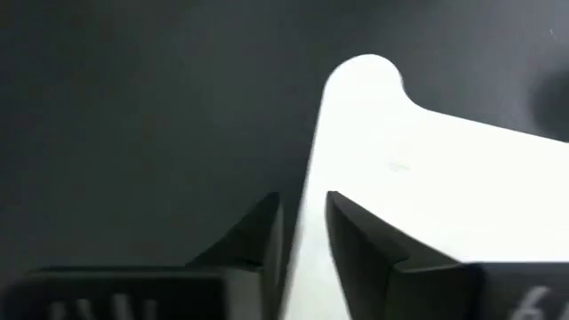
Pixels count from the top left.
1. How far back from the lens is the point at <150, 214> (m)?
0.16 m
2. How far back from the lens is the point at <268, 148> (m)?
0.18 m
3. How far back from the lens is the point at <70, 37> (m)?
0.20 m
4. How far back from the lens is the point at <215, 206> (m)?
0.16 m
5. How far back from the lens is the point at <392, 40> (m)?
0.22 m
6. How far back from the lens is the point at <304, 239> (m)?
0.15 m
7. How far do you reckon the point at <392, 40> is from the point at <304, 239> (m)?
0.17 m
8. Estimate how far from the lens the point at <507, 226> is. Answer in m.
0.16 m
